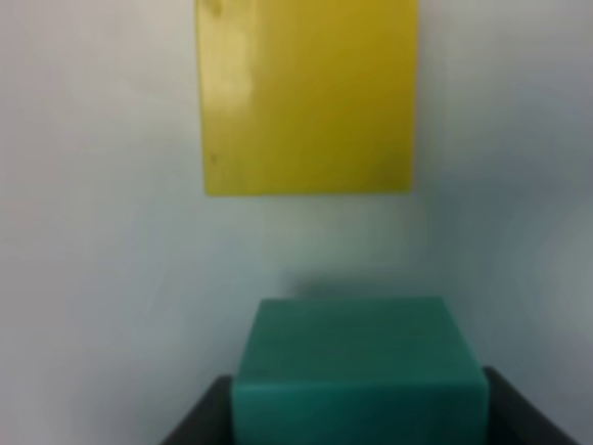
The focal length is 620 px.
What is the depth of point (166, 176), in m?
0.15
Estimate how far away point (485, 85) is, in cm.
15.4
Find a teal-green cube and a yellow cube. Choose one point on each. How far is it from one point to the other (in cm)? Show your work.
Teal-green cube: pixel (358, 389), depth: about 10.2 cm
Yellow cube: pixel (308, 97), depth: about 11.8 cm
Offset in the image plane: about 5.2 cm
Depth offset = 11.8 - 10.2 = 1.6 cm
Distance = sqrt(offset in the image plane^2 + depth offset^2) = sqrt(5.2^2 + 1.6^2) = 5.4 cm
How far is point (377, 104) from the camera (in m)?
0.12
